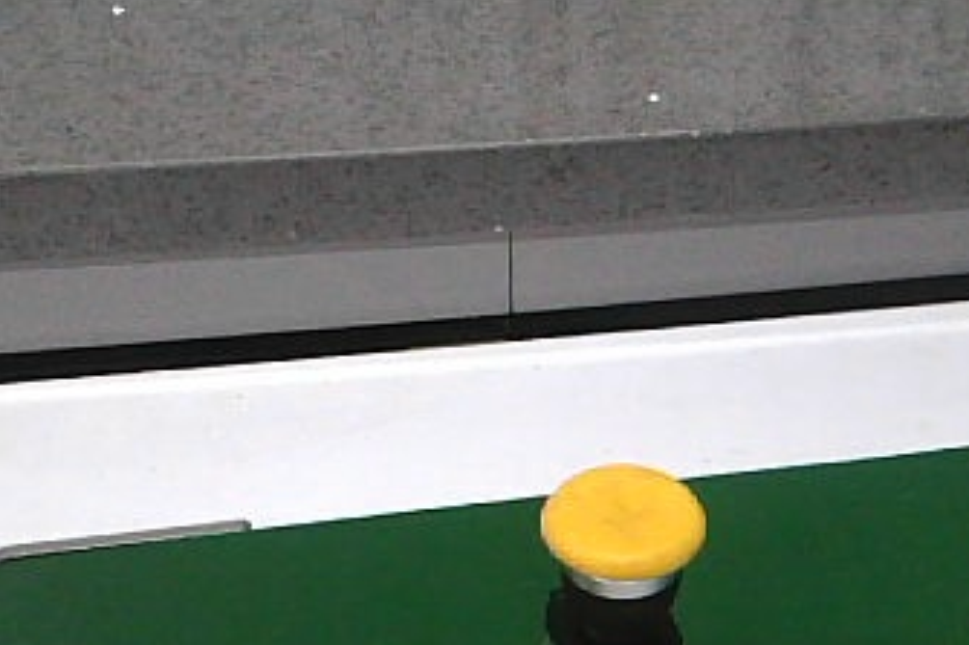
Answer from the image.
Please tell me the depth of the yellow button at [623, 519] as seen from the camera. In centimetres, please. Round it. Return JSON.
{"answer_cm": 33}
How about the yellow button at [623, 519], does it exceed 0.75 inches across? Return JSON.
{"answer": true}
